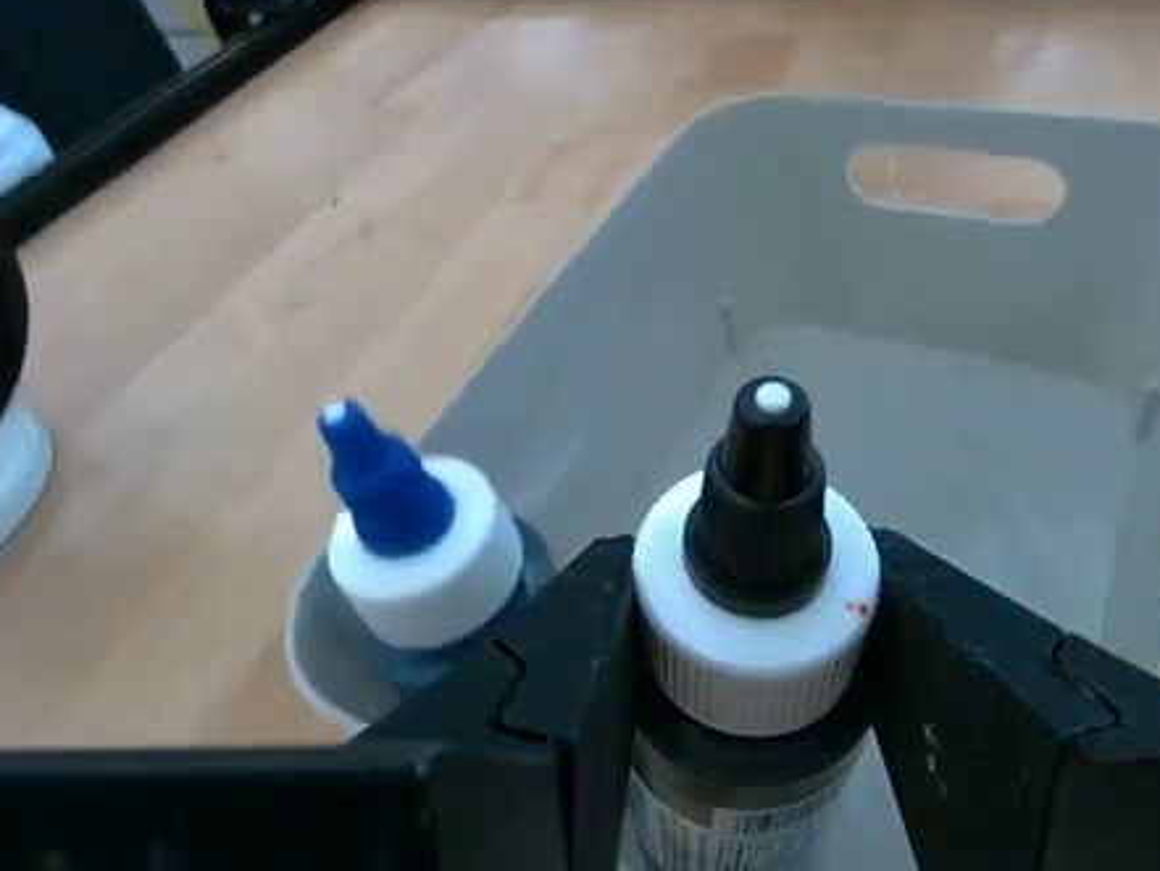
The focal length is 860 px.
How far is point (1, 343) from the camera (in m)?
0.268
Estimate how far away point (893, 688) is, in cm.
8.9
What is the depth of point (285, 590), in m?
0.254
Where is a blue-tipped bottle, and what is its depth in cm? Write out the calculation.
Location: (437, 567)
Opposite edges: (335, 582), (471, 466)
Apparent span = √((471 − 335)² + (582 − 466)²) = 179 px
True span ≈ 2.7 cm
Depth = focal length × true span / apparent span = 860 × 2.7 / 179 = 13.0 cm
